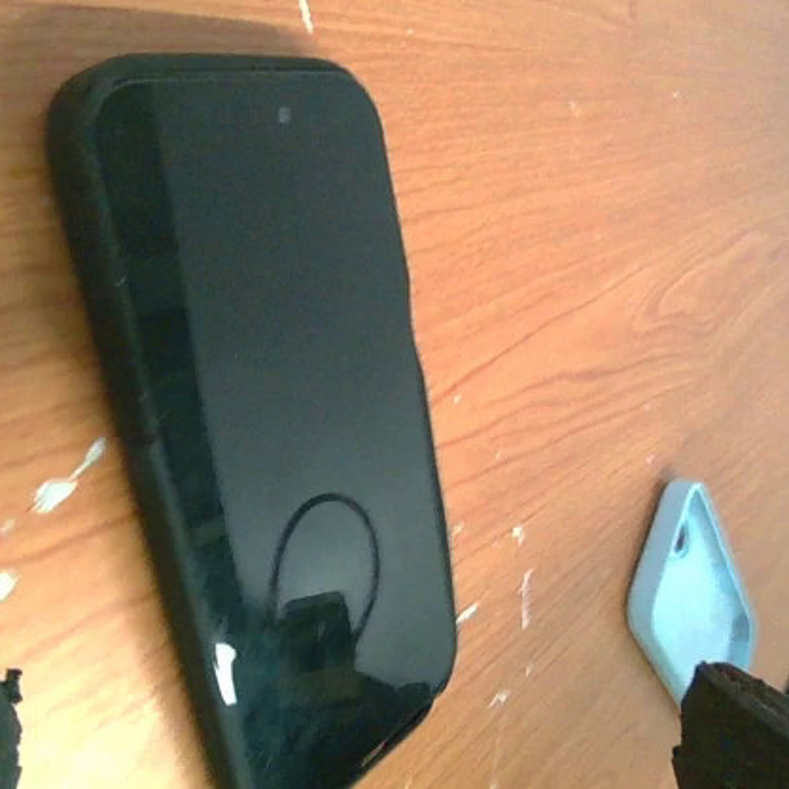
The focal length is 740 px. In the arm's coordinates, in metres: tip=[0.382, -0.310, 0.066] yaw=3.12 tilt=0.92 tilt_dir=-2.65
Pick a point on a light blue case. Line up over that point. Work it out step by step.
Light blue case: at (691, 617)
Going straight down, the gripper lands at: (110, 629)
Error right in the image ~ 0.312 m
Error up in the image ~ -0.060 m
Image right, in the arm's axes = (cos(yaw), sin(yaw)) = (cos(3.12), sin(3.12)) = (-1.000, 0.022)
Image up, in the arm's axes = (-sin(yaw), cos(yaw)) = (-0.022, -1.000)
Move = error right * image right + error up * image up = 0.312 * (-1.000, 0.022) + (-0.060) * (-0.022, -1.000) = (-0.311, 0.067) m
Target = tip + move = (0.382, -0.310) + (-0.311, 0.067) = (0.071, -0.243) m
Distance to move = sqrt((-0.311)**2 + 0.067**2) = 0.318 m
Lined up to begin with (within 0.02 m)? 0.318 >= 0.02, so no
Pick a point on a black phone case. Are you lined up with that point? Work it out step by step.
Black phone case: at (275, 769)
Going straight down, the gripper lands at: (110, 629)
Error right in the image ~ 0.030 m
Error up in the image ~ -0.032 m
Image right, in the arm's axes = (cos(yaw), sin(yaw)) = (cos(3.12), sin(3.12)) = (-1.000, 0.022)
Image up, in the arm's axes = (-sin(yaw), cos(yaw)) = (-0.022, -1.000)
Move = error right * image right + error up * image up = 0.030 * (-1.000, 0.022) + (-0.032) * (-0.022, -1.000) = (-0.029, 0.033) m
Target = tip + move = (0.382, -0.310) + (-0.029, 0.033) = (0.353, -0.277) m
Distance to move = sqrt((-0.029)**2 + 0.033**2) = 0.044 m
Lined up (within 0.02 m)? 0.044 >= 0.02, so no
